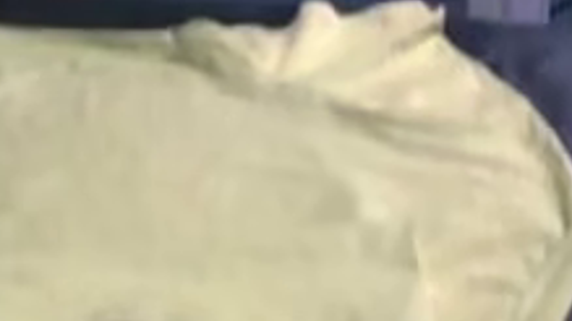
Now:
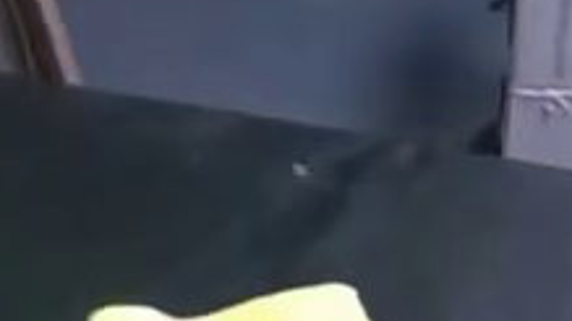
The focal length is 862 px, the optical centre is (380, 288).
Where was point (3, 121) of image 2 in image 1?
[133, 8]
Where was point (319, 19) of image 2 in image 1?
hidden
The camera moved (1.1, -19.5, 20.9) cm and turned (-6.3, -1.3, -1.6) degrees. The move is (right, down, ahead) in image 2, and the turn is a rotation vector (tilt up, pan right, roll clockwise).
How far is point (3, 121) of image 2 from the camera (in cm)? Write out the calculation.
In image 1: (133, 8)
Lens distortion: small
Corrected for the turn = (133, 8) rotated by (6.3, 1.3, 1.6) degrees = (153, -106)
Disparity in y = -106 - 121 = -227 px
Pixels from centre = -106 - 288 = -394 px
Depth = (focal length × move down - pixels from centre × move ahead) / disparity = (862 × (-19.5) - (-394) × 20.9) / (-227) = (-16809 - (-8234.6)) / (-227) = -8574.4 / (-227) = 37.8 cm
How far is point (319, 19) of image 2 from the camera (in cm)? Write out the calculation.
In image 1: hidden, so can't triangulate
Depth ≈ 216.2 cm
